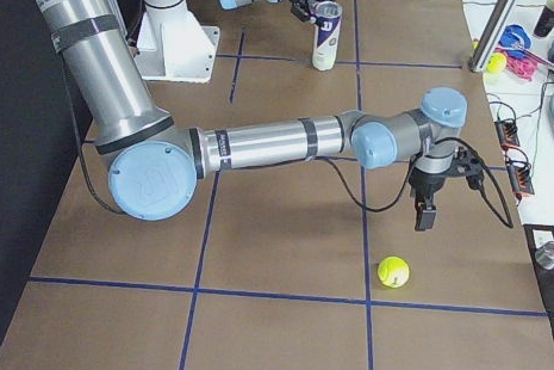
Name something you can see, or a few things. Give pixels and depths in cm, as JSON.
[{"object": "yellow tennis ball", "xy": [393, 271], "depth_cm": 98.6}, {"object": "orange black circuit board", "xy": [506, 129], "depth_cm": 138.0}, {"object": "spare tennis ball on desk", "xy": [496, 62], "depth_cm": 154.5}, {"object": "small metal cup", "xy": [552, 254], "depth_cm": 108.2}]
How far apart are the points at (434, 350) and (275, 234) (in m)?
0.438
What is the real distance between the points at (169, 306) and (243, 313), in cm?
17.0
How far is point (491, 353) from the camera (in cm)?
94.0
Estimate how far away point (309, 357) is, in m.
0.937
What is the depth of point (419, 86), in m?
1.404
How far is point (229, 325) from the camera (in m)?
0.978
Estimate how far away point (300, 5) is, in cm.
129.6
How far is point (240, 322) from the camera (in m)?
0.979
